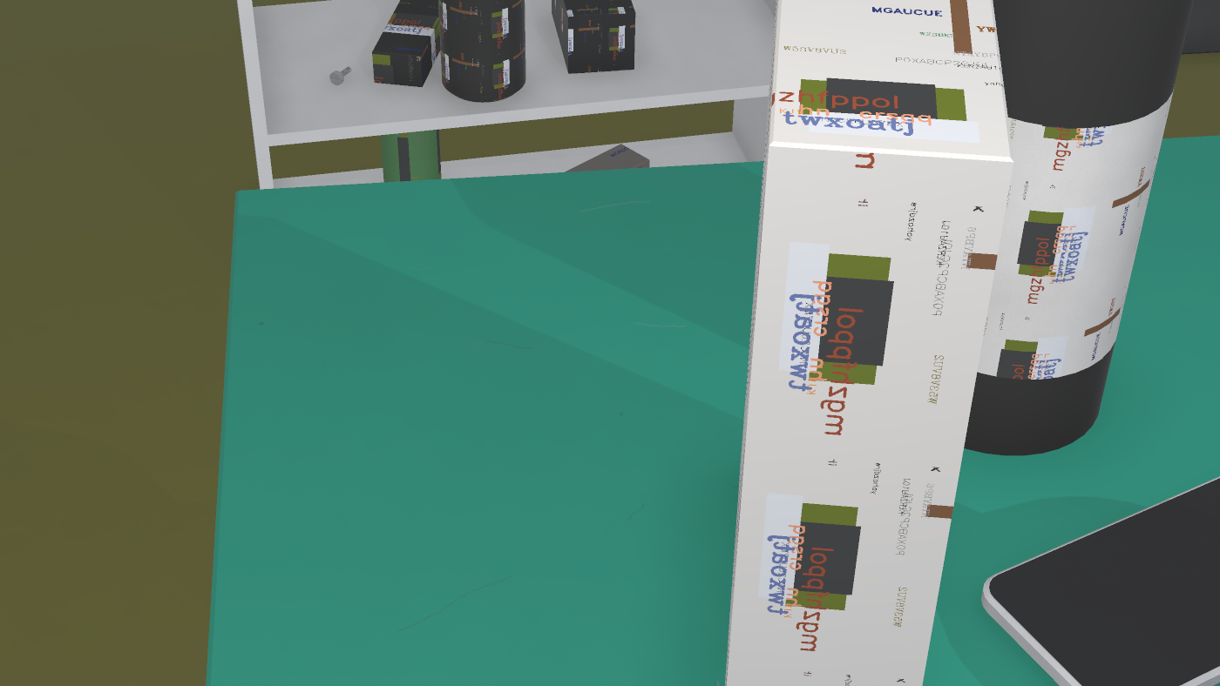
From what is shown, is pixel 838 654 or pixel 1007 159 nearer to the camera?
pixel 1007 159

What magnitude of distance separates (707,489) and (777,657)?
8.89 inches

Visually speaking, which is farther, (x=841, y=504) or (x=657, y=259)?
(x=657, y=259)

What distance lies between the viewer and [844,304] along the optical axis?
0.434m

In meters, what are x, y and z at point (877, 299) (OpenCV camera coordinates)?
(0.063, -0.010, 0.432)

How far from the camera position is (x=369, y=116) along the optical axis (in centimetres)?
185.3

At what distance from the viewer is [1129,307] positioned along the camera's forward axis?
833mm

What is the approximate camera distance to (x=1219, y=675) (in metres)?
0.652

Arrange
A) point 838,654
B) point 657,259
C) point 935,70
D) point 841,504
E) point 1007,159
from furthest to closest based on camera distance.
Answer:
point 657,259, point 838,654, point 841,504, point 935,70, point 1007,159

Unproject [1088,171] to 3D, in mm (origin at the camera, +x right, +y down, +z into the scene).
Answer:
(173, -62, 669)

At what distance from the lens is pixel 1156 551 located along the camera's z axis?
0.698 m

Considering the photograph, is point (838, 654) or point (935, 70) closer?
point (935, 70)

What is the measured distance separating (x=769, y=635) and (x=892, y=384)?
9.4cm

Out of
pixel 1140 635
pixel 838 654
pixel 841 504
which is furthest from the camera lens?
pixel 1140 635

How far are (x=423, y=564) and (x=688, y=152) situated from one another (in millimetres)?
1570

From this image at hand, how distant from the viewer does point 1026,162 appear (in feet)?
2.195

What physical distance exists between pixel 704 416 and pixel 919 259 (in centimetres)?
35.0

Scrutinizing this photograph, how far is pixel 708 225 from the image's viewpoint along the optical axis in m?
0.880

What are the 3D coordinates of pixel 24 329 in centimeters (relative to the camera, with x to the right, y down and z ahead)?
(-61.9, -1.4, 195.8)

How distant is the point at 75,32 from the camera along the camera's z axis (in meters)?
2.468

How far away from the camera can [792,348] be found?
1.456 feet

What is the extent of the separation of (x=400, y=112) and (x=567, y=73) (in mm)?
186

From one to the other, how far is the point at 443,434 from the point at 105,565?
1.019 m
